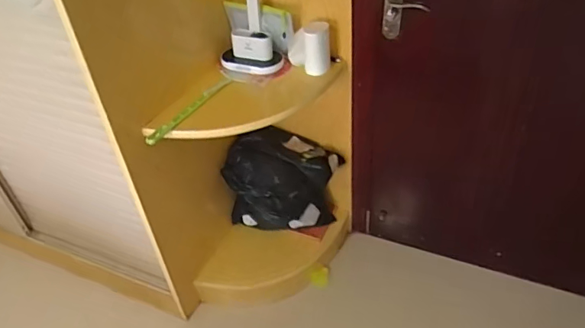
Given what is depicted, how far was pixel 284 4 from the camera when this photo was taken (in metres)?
1.315

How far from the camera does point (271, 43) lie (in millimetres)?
1326

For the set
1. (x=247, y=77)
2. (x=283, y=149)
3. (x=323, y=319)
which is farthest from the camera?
(x=323, y=319)

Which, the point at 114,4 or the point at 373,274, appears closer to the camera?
the point at 114,4

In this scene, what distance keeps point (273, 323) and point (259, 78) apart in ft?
2.934

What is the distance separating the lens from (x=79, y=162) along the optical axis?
1812 mm

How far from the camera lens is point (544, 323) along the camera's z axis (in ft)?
4.249

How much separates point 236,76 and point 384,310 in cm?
95.4

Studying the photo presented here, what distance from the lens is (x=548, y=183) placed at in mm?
1533

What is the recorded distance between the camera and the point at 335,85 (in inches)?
54.93

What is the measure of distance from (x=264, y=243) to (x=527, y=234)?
36.59 inches

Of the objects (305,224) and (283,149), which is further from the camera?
(305,224)

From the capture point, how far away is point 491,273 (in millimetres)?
1467

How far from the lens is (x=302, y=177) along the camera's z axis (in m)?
1.600

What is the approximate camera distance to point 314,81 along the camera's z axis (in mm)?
1358

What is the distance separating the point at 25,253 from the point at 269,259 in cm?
108.1

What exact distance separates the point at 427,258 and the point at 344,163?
439mm

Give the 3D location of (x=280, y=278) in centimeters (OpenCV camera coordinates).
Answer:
(-4.4, 42.1, 172.3)

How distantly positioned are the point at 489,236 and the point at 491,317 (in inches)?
15.93

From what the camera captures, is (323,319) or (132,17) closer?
(132,17)

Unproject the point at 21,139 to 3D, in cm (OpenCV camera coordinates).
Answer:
(-98.1, -9.0, 168.8)

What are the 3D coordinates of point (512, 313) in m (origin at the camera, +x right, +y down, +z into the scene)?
(0.647, 0.441, 1.373)

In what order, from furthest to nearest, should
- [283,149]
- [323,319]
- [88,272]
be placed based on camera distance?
[88,272]
[323,319]
[283,149]
